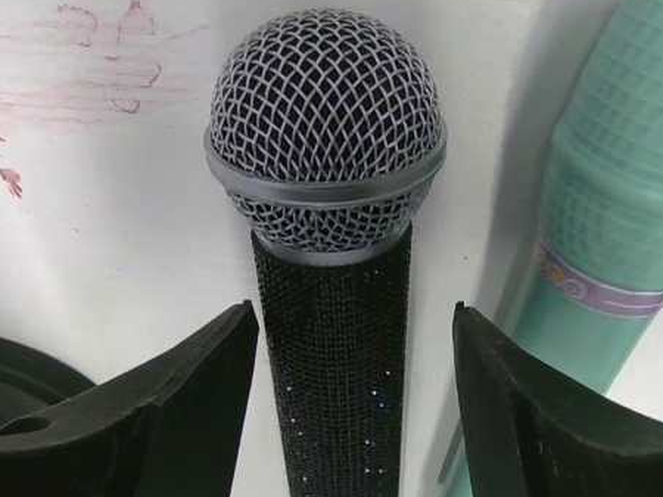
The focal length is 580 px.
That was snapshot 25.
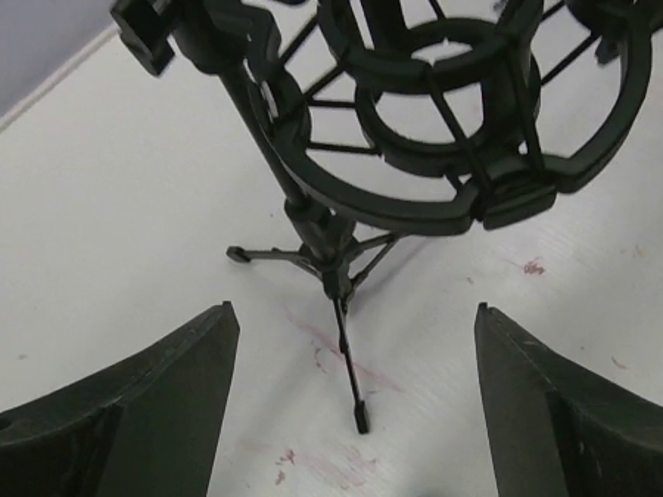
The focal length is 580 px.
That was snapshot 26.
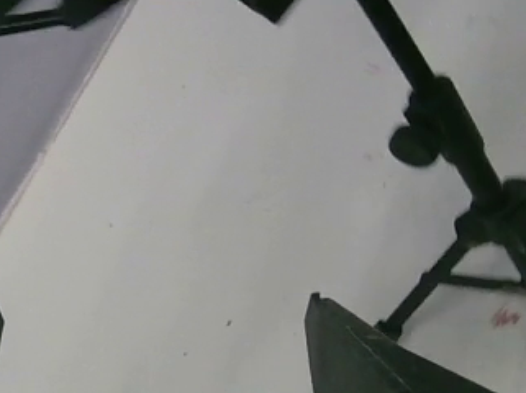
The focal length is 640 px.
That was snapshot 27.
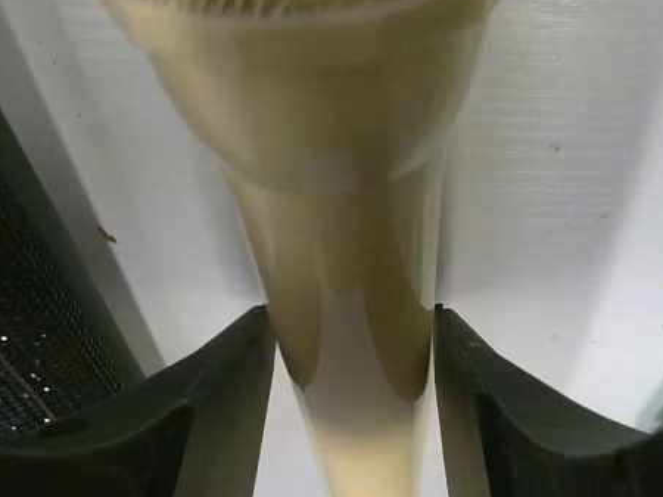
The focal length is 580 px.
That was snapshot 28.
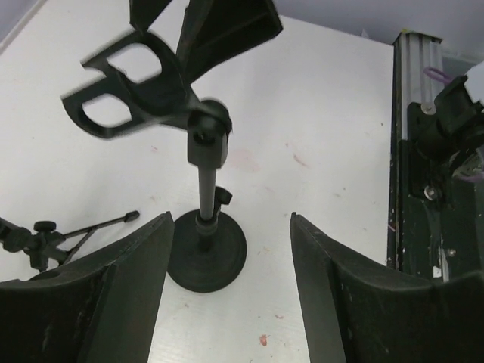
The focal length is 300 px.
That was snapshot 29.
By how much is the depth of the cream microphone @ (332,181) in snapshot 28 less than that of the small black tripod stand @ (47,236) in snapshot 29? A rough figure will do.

23 cm

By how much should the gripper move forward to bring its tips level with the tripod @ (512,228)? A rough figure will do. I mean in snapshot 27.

12 cm

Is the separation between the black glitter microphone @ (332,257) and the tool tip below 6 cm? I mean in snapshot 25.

yes

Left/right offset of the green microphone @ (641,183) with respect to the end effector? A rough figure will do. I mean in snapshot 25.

right 6 cm

